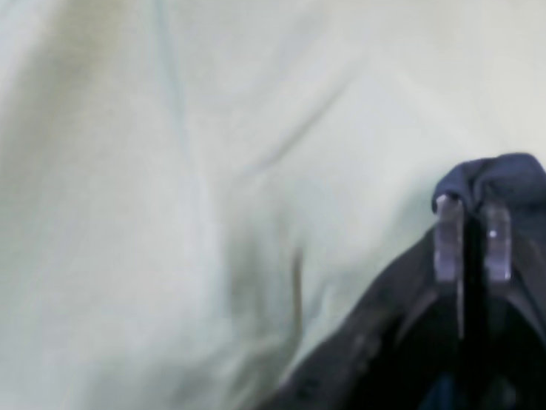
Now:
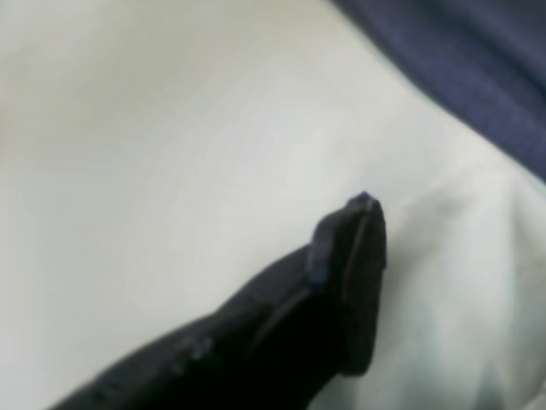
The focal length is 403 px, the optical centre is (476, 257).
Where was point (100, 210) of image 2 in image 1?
out of view
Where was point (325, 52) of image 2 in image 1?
out of view
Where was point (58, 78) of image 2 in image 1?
out of view
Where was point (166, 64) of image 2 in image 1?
out of view
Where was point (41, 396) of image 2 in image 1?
out of view
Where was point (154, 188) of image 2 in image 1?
out of view
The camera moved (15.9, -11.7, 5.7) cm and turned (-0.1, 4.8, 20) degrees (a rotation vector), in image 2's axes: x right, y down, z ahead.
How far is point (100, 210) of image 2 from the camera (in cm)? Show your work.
Match in image 1: out of view, so can't triangulate
Depth ~ 16.2 cm
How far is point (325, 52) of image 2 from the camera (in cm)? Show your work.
Match in image 1: out of view, so can't triangulate
Depth ~ 19.9 cm
